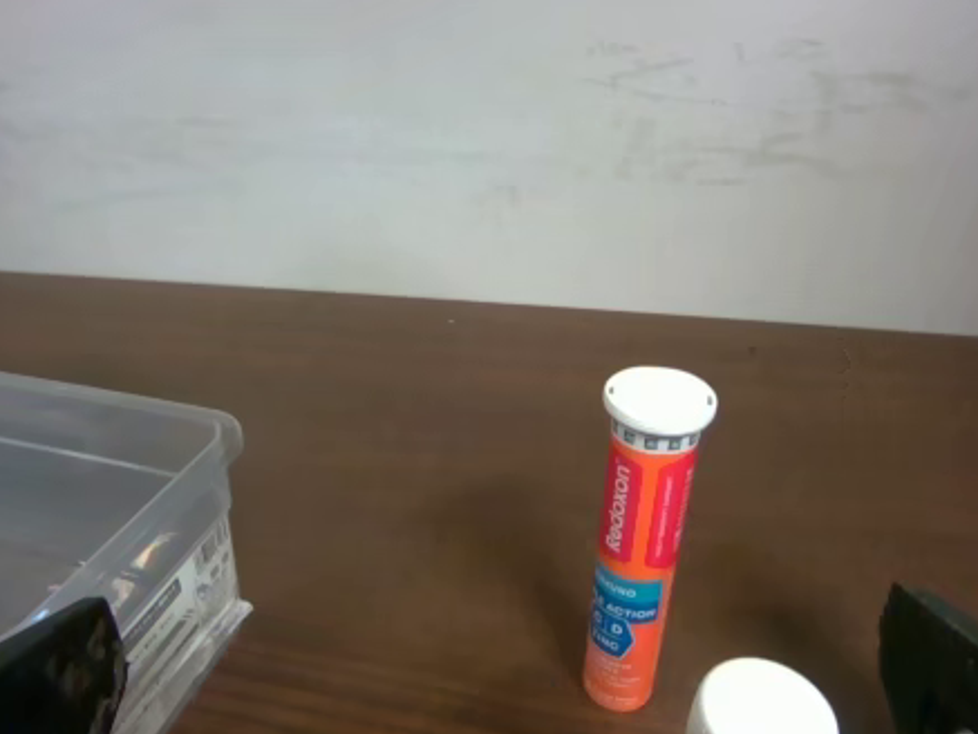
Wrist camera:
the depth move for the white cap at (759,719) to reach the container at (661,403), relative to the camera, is farther
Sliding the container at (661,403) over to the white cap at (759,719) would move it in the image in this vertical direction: down.
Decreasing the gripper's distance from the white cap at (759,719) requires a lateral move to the right.
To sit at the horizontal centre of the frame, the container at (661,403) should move left.
